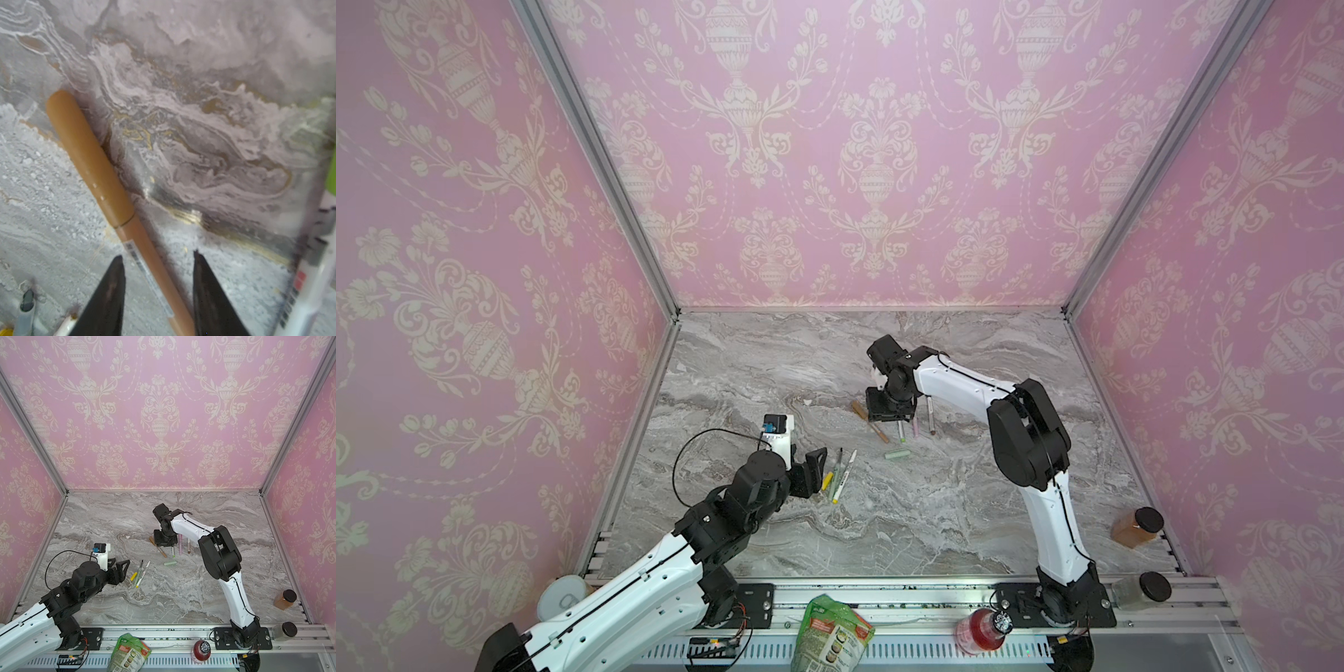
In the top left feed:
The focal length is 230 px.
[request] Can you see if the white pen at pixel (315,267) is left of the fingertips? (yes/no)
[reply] No.
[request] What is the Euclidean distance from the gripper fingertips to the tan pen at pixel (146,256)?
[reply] 12 mm.
